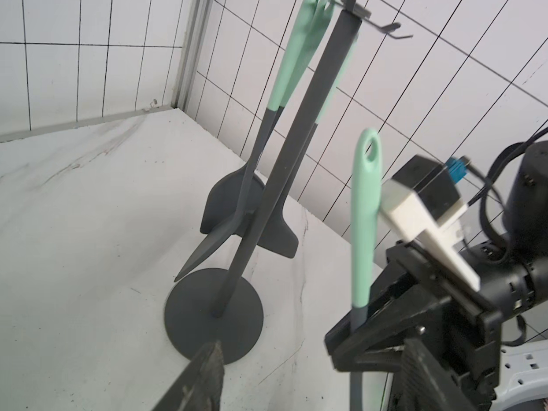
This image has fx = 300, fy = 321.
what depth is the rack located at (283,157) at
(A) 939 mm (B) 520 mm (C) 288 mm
C
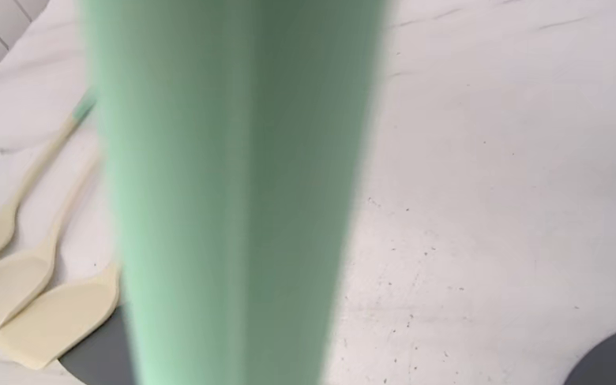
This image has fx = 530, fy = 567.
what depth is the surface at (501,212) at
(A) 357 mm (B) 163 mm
A
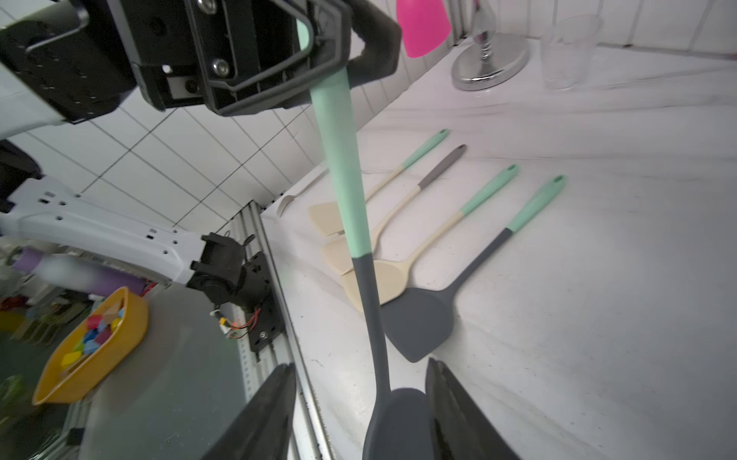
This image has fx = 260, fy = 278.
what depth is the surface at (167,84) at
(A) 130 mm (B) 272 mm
A
